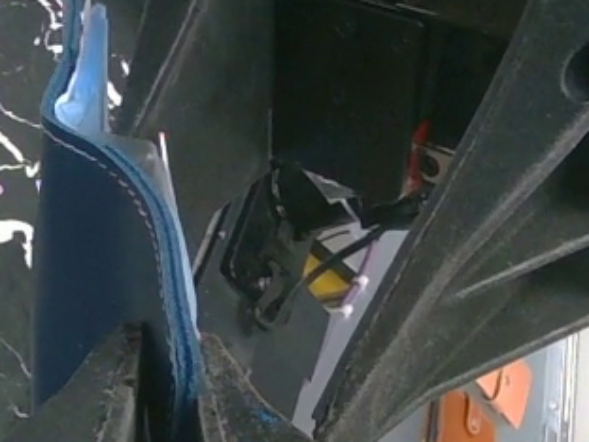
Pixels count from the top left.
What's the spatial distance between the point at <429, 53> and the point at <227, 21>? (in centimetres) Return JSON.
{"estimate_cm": 4.5}
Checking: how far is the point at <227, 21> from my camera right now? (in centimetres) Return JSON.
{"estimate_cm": 18.2}
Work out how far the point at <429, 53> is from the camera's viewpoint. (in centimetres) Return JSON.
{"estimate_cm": 18.8}
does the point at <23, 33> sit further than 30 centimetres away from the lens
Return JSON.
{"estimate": true}
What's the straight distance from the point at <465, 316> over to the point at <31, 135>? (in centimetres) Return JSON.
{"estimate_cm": 34.8}
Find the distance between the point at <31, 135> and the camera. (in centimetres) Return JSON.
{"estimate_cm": 45.3}
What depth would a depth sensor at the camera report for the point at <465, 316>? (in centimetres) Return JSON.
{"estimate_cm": 16.4}
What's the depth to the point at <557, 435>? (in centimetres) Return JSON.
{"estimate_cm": 95.6}
